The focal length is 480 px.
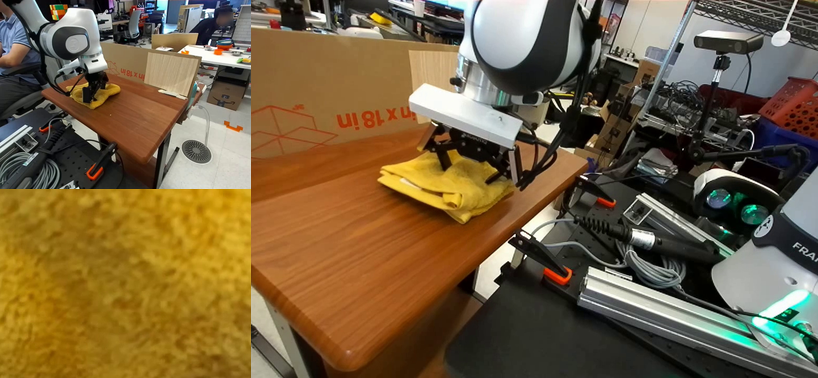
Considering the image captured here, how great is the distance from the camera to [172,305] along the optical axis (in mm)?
125

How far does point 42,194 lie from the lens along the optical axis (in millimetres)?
119

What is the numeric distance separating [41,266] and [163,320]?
36 millimetres

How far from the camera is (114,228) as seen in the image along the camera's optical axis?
12.0 centimetres

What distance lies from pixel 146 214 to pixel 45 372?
51 millimetres

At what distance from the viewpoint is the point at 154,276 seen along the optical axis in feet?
0.404

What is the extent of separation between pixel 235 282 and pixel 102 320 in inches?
1.48

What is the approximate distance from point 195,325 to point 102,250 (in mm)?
31

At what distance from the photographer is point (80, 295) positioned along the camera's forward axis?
0.130 m

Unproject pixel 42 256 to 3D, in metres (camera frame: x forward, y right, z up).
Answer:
(0.127, -0.022, 0.007)

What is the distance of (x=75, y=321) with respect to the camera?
134 millimetres

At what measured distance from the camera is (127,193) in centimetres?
11.7

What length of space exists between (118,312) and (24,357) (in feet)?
0.093

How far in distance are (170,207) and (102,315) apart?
0.114ft

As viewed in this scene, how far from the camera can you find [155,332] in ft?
0.422

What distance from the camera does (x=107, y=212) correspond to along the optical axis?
11.9cm

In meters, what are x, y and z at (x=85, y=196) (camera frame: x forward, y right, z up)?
(0.118, -0.010, 0.021)

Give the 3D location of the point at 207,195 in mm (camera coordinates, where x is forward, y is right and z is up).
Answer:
(119, 20, 21)
